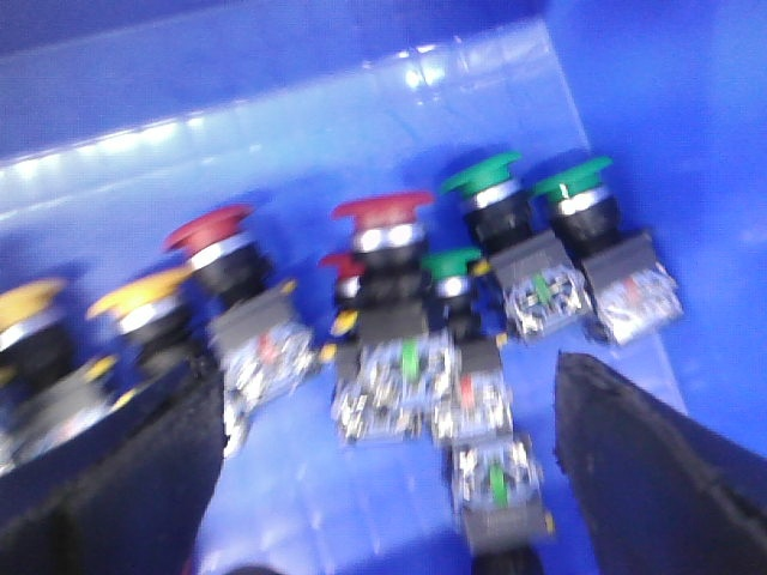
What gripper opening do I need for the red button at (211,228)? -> 0.012 m
